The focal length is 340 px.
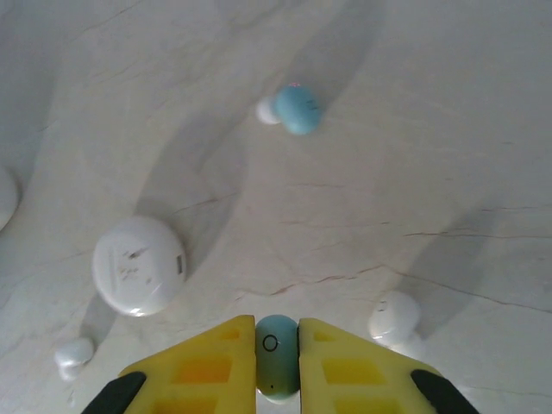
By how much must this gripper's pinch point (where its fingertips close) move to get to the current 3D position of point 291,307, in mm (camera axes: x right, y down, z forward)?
(8, 10, 61)

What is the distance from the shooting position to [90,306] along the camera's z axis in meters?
0.198

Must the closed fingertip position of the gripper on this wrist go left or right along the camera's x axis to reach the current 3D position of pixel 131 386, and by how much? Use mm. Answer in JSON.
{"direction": "left", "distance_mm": 26}

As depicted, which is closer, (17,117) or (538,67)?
(538,67)

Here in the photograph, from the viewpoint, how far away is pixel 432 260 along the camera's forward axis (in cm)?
13.2

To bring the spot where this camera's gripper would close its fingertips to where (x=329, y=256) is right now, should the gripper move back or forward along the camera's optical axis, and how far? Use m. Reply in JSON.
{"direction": "forward", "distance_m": 0.054}

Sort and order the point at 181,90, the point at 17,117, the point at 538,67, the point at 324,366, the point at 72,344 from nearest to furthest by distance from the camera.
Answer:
the point at 324,366, the point at 538,67, the point at 181,90, the point at 72,344, the point at 17,117

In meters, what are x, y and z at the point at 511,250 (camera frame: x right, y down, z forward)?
(0.088, 0.015, 0.123)

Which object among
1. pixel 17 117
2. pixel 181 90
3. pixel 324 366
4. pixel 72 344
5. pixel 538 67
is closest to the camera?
pixel 324 366

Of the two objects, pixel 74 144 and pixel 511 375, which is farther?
pixel 74 144

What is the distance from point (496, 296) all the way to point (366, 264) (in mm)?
48

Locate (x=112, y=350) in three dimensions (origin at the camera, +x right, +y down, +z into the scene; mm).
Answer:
(-92, 82, 193)

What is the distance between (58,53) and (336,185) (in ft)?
0.602

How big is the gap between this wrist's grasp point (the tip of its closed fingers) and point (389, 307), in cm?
5.7

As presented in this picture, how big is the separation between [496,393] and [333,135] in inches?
4.63

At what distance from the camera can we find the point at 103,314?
194mm

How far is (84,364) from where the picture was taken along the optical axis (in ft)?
0.647

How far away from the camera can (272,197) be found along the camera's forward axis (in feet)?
0.508

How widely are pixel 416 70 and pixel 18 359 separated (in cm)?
28.7

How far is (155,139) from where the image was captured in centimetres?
17.7

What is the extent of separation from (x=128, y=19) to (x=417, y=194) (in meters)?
0.171

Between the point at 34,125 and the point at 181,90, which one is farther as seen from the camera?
the point at 34,125

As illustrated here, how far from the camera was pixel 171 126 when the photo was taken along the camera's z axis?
17.3cm

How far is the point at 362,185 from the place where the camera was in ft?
0.462

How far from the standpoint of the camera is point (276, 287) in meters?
0.156

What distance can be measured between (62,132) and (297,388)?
198 millimetres

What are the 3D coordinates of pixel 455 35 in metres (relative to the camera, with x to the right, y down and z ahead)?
(0.069, -0.065, 0.126)
